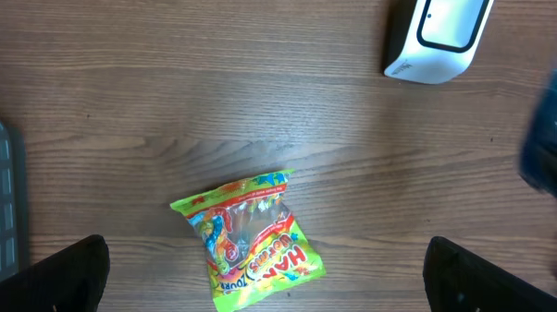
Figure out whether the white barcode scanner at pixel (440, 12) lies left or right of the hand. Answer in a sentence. With the gripper as reference, the white barcode scanner at pixel (440, 12) sits to the right.
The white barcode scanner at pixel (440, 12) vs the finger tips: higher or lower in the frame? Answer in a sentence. The white barcode scanner at pixel (440, 12) is higher in the frame.
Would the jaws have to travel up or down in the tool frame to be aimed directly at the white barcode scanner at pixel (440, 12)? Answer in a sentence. In the gripper's own frame, the vertical direction toward the white barcode scanner at pixel (440, 12) is up.
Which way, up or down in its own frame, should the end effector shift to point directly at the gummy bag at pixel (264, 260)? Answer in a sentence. In gripper coordinates, the vertical direction toward the gummy bag at pixel (264, 260) is down.
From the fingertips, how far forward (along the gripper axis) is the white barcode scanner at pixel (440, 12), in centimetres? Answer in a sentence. In the pointing direction, the distance still to close between the jaws and the white barcode scanner at pixel (440, 12) is 30.2cm.
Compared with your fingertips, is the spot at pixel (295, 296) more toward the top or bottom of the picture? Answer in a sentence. The spot at pixel (295, 296) is nearer the bottom of the picture than the fingertips.
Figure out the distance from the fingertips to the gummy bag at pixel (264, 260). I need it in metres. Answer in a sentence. Distance from the claw tips to the gummy bag at pixel (264, 260) is estimated at 0.278m.
